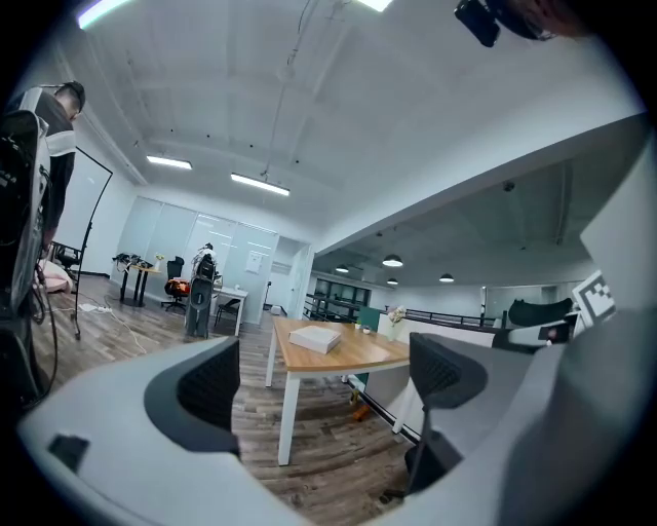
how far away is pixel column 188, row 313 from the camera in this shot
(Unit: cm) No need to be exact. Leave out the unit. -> 187
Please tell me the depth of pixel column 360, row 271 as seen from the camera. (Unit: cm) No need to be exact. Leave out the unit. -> 642
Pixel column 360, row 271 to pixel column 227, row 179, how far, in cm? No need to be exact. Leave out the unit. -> 572
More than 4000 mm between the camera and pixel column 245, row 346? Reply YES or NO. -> NO.
